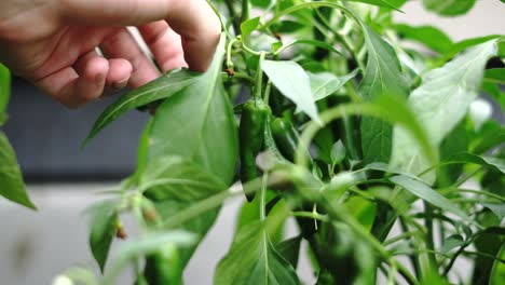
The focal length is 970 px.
Operator: Camera-to-green chili pepper located at (251, 137) range in inches? No need to be exact.
Robot: 25 inches
Operator: Checking: how far is the green leaf located at (199, 124) from my camera right now in inches? No need to be exact.
Robot: 22 inches
Operator: What's the z-distance of the point at (73, 12) from the camera in inches? No need to be exact.
Robot: 25 inches
